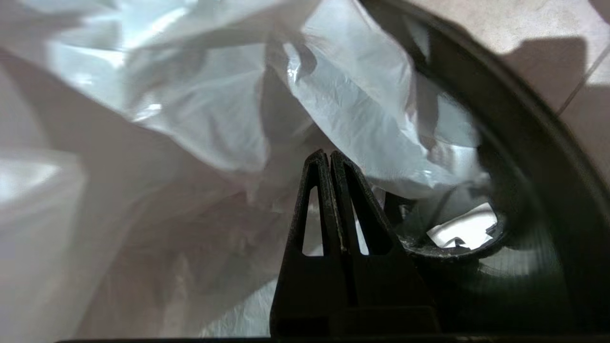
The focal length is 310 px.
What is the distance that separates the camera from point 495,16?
281 mm

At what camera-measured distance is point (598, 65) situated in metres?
0.241

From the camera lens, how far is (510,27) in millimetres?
275

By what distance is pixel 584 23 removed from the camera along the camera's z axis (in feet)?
0.797
